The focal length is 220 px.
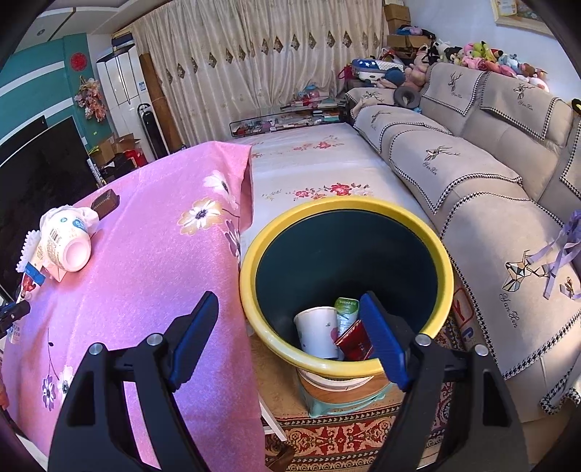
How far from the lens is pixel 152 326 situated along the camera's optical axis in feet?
0.50

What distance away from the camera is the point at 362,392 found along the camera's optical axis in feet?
1.22

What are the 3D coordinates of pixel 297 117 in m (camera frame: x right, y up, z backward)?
(0.097, 1.293, -2.163)

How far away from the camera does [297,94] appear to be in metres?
2.27

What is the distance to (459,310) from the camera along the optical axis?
0.65 meters

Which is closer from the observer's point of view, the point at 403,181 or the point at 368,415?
the point at 368,415

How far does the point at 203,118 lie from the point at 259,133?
0.86 metres

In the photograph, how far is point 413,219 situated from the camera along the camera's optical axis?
0.817ft

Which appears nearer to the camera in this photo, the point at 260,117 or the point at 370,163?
the point at 370,163

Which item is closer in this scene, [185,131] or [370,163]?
[370,163]

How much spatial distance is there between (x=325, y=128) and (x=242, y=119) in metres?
1.06

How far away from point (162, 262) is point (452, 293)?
294 mm

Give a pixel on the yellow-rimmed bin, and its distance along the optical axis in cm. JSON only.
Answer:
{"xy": [345, 367], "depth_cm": 14.8}

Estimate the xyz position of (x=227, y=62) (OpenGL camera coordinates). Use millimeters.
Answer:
(-725, 2059, -1948)

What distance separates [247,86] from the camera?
2.21 m

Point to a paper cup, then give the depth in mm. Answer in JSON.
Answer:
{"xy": [316, 332], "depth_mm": 320}

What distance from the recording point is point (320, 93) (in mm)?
2210

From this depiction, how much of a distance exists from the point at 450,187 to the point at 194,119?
279.3cm

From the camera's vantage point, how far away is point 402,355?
64 millimetres
